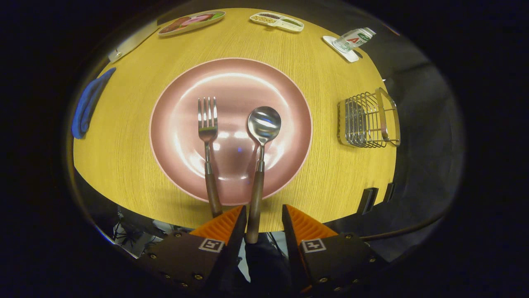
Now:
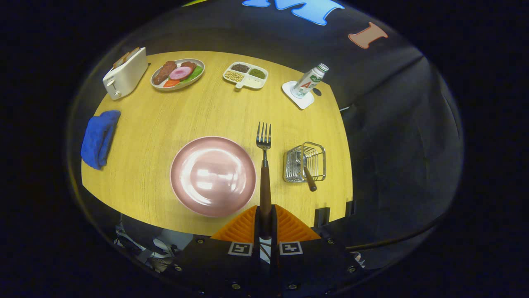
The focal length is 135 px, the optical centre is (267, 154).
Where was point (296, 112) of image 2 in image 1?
[344, 63]
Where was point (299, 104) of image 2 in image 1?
[346, 56]
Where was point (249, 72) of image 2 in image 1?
[280, 19]
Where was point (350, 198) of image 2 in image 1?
[391, 180]
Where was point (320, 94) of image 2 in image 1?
[361, 57]
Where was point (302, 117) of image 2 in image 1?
[351, 69]
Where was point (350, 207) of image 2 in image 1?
[390, 190]
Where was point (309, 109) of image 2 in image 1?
[355, 65]
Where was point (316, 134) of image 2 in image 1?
[367, 93]
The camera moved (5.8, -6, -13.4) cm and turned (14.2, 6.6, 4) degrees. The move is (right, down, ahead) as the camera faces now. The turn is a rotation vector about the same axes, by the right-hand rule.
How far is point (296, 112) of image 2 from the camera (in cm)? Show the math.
Match in image 1: (344, 63)
Lens distortion: too large to triangulate
Depth by eye ≈ 48.6 cm
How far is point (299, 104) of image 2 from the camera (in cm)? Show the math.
Match in image 1: (346, 56)
Lens distortion: too large to triangulate
Depth by eye ≈ 49.6 cm
